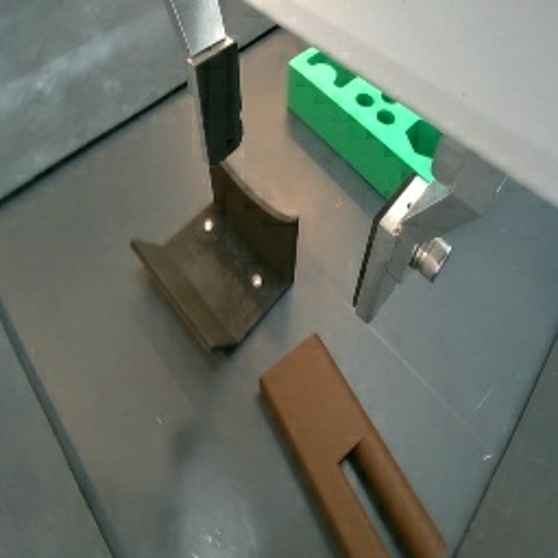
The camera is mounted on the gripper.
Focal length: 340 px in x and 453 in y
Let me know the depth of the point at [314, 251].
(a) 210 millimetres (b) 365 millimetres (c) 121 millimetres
(b) 365 millimetres
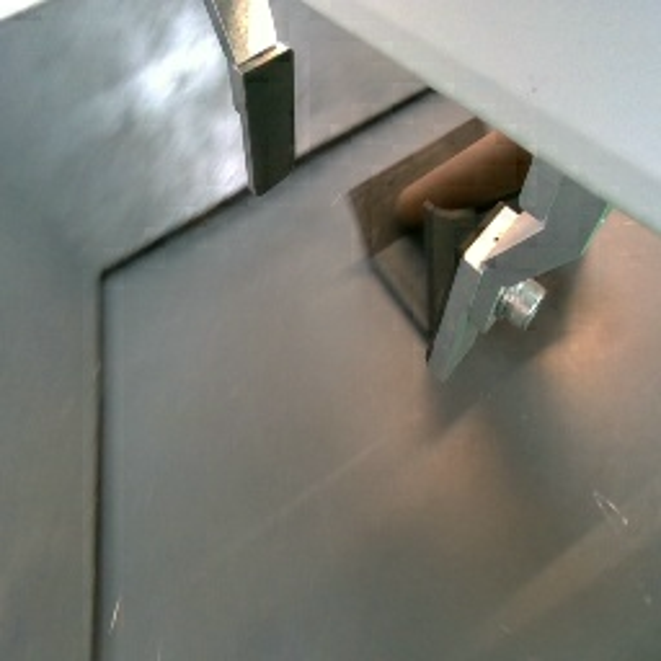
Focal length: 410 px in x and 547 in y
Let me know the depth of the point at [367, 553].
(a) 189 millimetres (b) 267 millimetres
(a) 189 millimetres
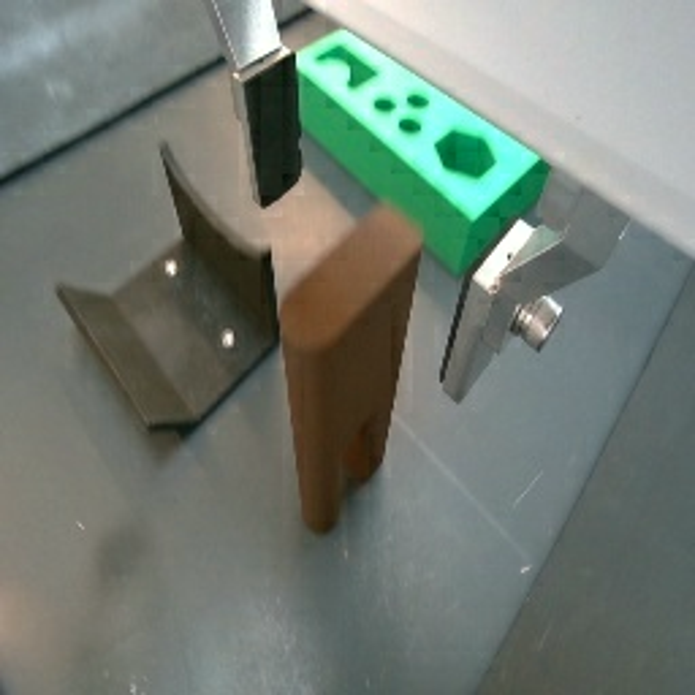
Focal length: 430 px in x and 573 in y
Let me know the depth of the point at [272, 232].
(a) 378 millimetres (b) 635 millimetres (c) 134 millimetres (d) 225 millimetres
(a) 378 millimetres
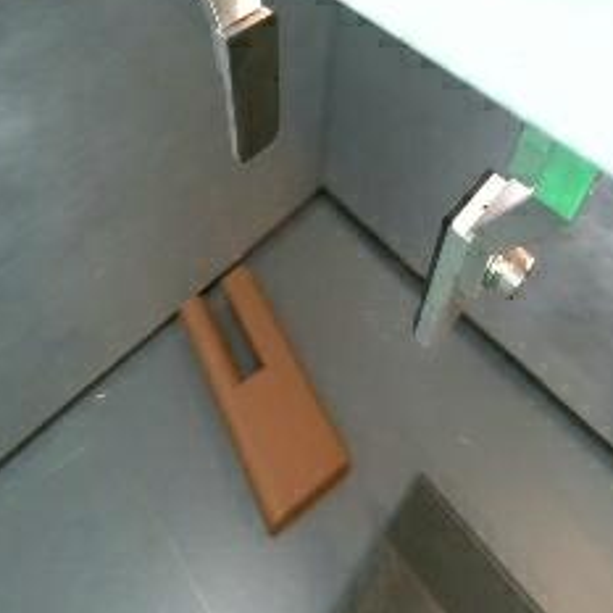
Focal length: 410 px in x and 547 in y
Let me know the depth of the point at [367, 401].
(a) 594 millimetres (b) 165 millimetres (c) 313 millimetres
(c) 313 millimetres
